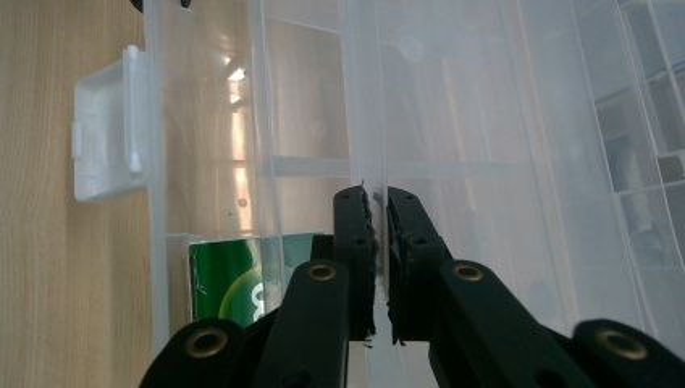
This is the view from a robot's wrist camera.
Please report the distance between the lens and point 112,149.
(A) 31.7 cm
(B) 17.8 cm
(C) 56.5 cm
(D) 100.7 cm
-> (B)
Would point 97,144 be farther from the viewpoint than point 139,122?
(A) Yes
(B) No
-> (A)
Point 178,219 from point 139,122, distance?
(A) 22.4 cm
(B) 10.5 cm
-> (B)
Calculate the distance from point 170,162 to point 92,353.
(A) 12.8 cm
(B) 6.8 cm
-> (A)
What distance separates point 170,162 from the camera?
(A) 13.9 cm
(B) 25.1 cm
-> (B)
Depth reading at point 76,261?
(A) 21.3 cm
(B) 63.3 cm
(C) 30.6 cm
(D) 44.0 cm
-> (A)
